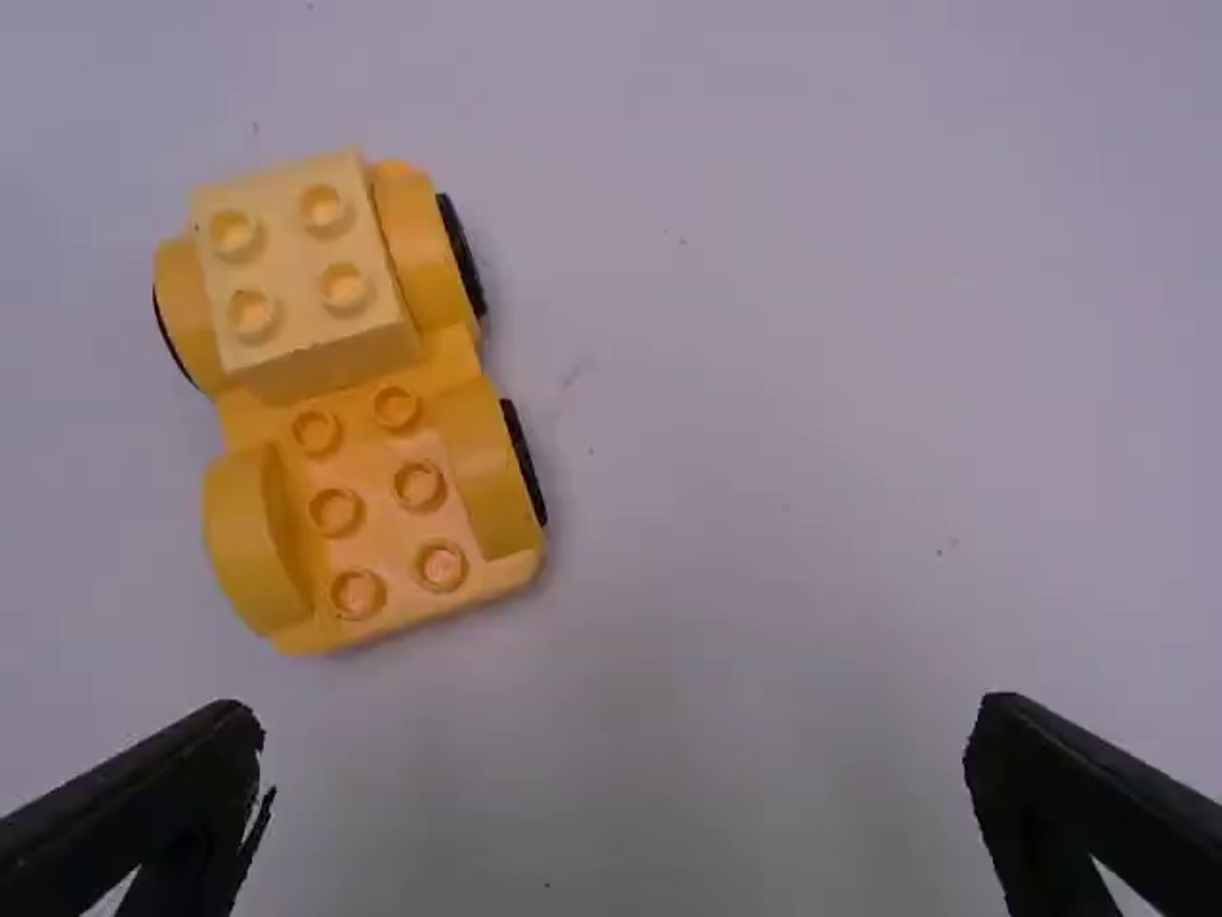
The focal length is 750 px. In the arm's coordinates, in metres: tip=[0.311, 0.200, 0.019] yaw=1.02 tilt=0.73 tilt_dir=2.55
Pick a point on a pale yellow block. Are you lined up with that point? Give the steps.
Pale yellow block: at (306, 272)
Where the gripper would land if lowered vertically: (610, 720)
Gap right in the picture ≈ -0.053 m
Gap up in the picture ≈ 0.077 m
Picture right, in the arm's axes = (cos(yaw), sin(yaw)) = (cos(1.02), sin(1.02)) = (0.523, 0.852)
Picture up, in the arm's axes = (-sin(yaw), cos(yaw)) = (-0.852, 0.523)
Move = gap right × picture right + gap up × picture up = -0.053 × (0.523, 0.852) + 0.077 × (-0.852, 0.523) = (-0.093, -0.005) m
Target = tip + move = (0.311, 0.200) + (-0.093, -0.005) = (0.218, 0.195) m
Length of the move = √((-0.093)² + (-0.005)²) = 0.093 m
Lined up (within 0.02 m)? 0.093 ≥ 0.02, so no
